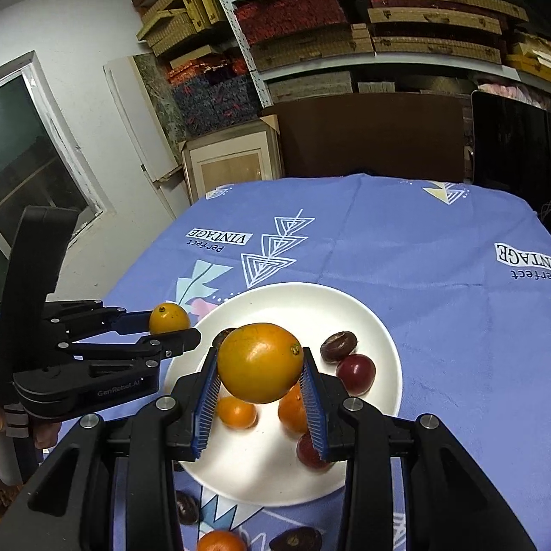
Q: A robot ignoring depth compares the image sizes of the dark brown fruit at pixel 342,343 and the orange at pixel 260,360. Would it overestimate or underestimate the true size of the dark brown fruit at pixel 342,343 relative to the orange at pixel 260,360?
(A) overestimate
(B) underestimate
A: B
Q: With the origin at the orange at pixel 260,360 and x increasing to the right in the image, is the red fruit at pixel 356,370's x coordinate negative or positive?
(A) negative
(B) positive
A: B
